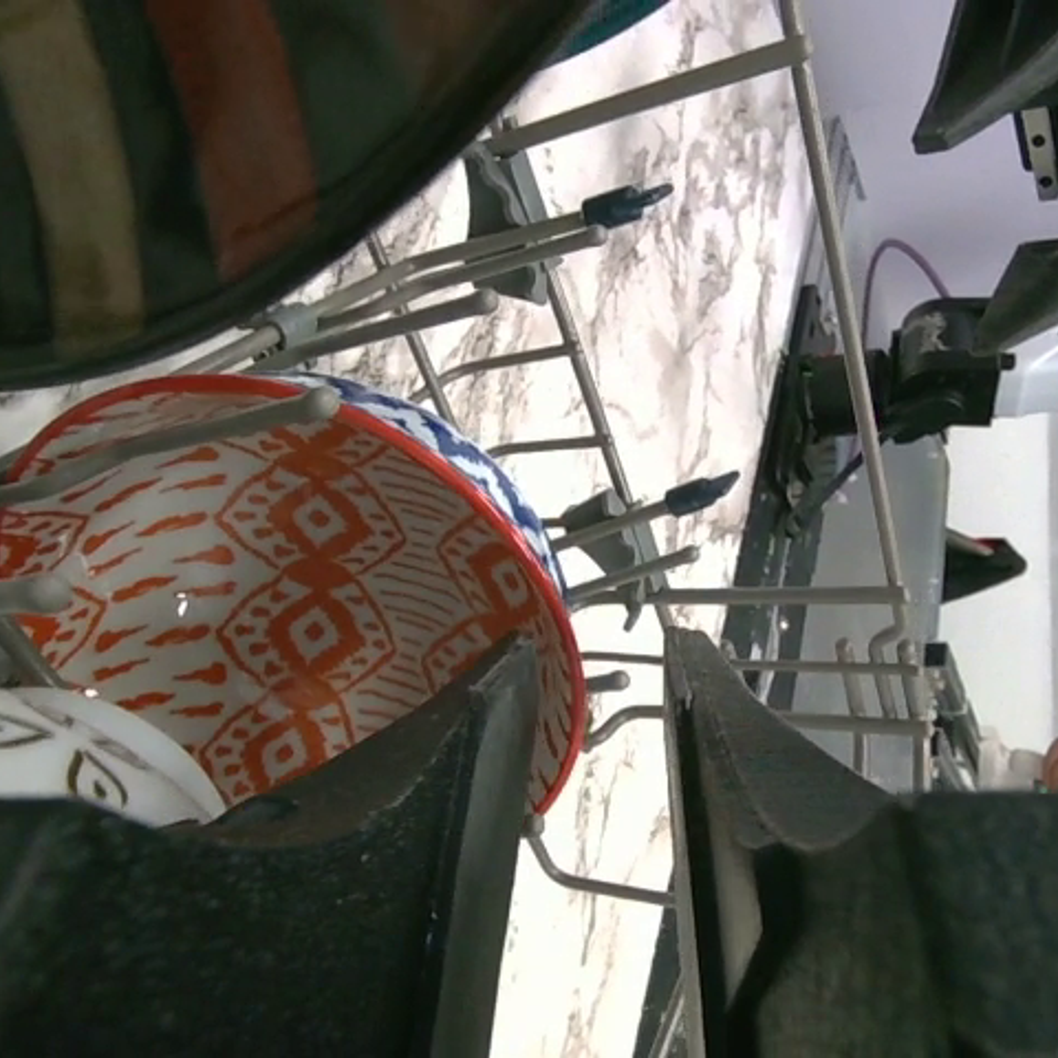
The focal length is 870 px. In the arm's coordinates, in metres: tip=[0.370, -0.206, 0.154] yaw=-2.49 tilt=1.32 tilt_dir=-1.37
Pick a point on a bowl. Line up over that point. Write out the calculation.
Bowl: at (283, 585)
Spot straight below the gripper: (336, 658)
Gap right in the picture ≈ -0.010 m
Gap up in the picture ≈ 0.015 m
Picture right, in the arm's axes = (cos(yaw), sin(yaw)) = (cos(-2.49), sin(-2.49)) = (-0.795, -0.606)
Picture up, in the arm's axes = (-sin(yaw), cos(yaw)) = (0.606, -0.795)
Move = gap right × picture right + gap up × picture up = -0.010 × (-0.795, -0.606) + 0.015 × (0.606, -0.795) = (0.017, -0.006) m
Goal = tip + move = (0.370, -0.206) + (0.017, -0.006) = (0.387, -0.212) m
Length of the move = √(0.017² + (-0.006)²) = 0.018 m
Lined up already (within 0.02 m)? 0.018 < 0.02, so yes
